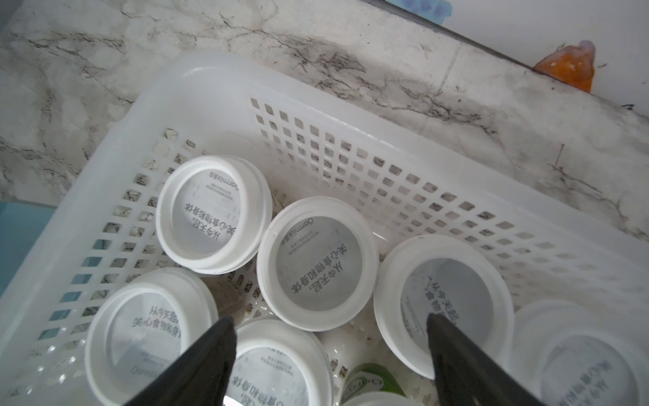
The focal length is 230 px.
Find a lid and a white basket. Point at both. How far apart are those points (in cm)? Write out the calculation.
Lid: pixel (316, 258), depth ≈ 12.8 cm
White basket: pixel (321, 148), depth ≈ 14.5 cm
Gap in the image plane ≈ 6.1 cm
Depth gap = 14.5 - 12.8 = 1.7 cm
Distance = √(gap in the image plane² + depth gap²) = √(6.1² + 1.7²) = 6.3 cm
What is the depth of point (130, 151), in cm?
11.9
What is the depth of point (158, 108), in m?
0.12
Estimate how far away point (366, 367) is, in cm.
18.0
